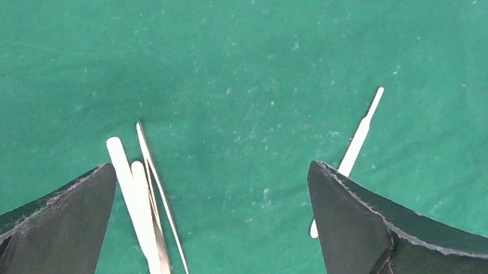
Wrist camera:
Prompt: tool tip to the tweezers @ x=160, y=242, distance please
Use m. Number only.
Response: 0.148

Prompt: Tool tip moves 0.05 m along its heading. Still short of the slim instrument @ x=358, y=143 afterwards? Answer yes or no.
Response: Yes

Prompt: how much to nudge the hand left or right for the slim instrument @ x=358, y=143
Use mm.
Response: right: 113

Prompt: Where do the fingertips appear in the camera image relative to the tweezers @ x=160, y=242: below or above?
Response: Above

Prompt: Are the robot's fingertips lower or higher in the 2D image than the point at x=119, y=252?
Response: Higher

